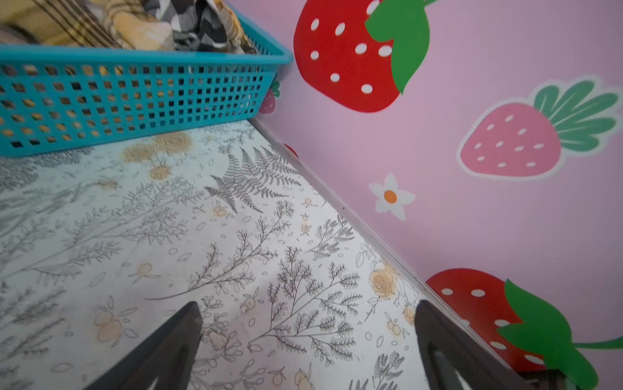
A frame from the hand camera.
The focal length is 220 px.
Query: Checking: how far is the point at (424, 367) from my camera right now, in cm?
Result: 8.6 centimetres or so.
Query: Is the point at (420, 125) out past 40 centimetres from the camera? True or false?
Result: False.
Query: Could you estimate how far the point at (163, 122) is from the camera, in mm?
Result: Roughly 277 millimetres from the viewpoint.
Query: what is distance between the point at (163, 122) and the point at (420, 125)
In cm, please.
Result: Roughly 32.0 centimetres.
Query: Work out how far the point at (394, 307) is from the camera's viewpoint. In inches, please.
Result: Depth: 8.9 inches.
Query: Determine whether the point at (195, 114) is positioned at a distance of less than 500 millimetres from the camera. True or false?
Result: True.
